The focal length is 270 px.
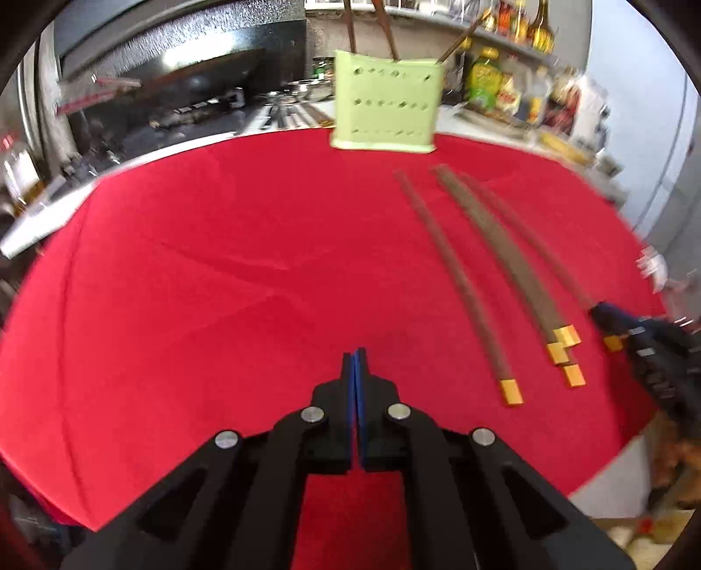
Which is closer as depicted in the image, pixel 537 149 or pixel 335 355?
pixel 335 355

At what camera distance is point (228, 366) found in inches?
5.34

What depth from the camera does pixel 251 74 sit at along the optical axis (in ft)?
1.494

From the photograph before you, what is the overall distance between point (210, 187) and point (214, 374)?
0.220m

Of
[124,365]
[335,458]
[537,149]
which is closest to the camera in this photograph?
[335,458]

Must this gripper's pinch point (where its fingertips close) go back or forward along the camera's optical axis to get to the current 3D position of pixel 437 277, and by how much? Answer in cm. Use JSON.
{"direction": "forward", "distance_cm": 5.0}

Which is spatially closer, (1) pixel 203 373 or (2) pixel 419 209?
(1) pixel 203 373

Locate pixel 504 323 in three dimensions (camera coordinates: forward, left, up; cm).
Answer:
(15.8, -10.3, -1.8)

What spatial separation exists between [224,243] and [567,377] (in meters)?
0.271

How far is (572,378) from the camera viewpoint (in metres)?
0.129

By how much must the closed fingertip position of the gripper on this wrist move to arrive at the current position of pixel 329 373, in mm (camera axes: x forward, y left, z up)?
(6, 10, -6)

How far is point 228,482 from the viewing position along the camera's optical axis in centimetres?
4.9

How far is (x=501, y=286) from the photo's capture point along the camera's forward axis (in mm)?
177

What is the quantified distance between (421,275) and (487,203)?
146mm

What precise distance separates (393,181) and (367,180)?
1.06 inches

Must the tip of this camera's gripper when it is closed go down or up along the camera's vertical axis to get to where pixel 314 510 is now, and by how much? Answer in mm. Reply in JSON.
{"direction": "down", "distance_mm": 62}

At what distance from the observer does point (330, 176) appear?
264mm

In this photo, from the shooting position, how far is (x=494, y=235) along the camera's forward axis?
0.210 meters

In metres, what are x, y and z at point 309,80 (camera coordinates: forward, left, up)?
(0.552, 0.110, 0.577)

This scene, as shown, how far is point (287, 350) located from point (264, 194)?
0.168 metres

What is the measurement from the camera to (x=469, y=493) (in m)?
0.053

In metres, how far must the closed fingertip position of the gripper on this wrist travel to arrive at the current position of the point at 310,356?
0.024

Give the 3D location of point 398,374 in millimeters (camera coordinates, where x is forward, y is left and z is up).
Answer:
(137, -26, -41)

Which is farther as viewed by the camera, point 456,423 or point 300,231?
point 300,231

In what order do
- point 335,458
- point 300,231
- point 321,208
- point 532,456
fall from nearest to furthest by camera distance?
1. point 335,458
2. point 532,456
3. point 300,231
4. point 321,208

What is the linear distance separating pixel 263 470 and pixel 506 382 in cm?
13.6

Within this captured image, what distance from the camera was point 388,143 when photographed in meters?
0.314
